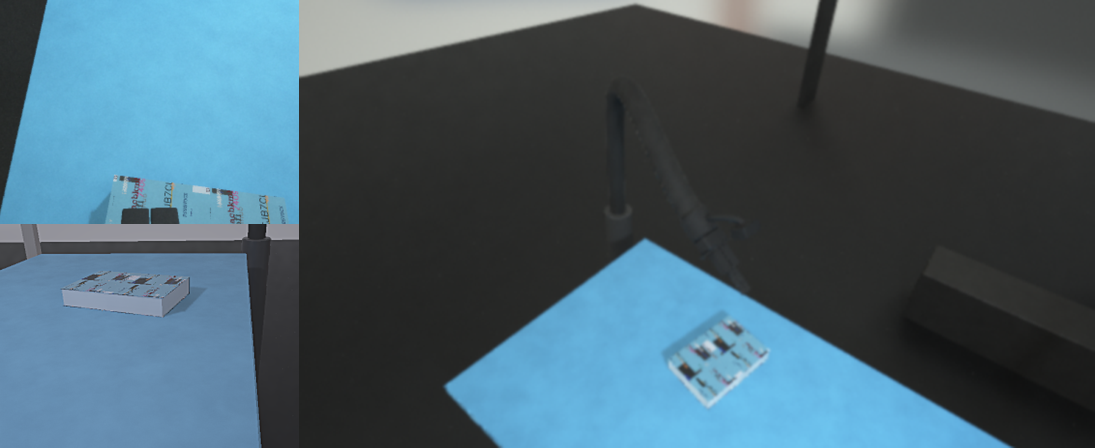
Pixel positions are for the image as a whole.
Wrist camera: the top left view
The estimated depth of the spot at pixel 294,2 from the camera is 57.0 centimeters.
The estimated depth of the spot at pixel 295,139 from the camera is 39.5 centimeters.
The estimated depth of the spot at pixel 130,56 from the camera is 46.0 centimeters.
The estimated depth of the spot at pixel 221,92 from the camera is 43.1 centimeters.
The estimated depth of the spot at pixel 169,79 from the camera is 43.8 centimeters.
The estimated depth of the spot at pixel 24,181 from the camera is 33.9 centimeters.
